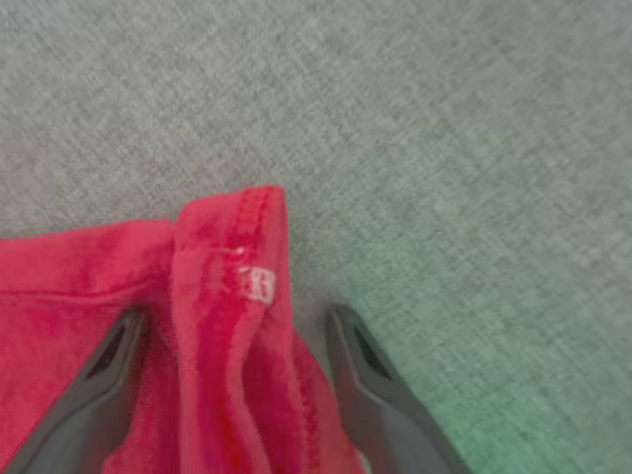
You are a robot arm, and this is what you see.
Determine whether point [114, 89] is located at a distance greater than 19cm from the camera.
No
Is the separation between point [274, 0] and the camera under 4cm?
No
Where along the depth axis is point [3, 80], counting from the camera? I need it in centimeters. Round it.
About 8cm
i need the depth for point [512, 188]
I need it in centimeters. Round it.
About 9cm
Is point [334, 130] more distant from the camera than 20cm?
No
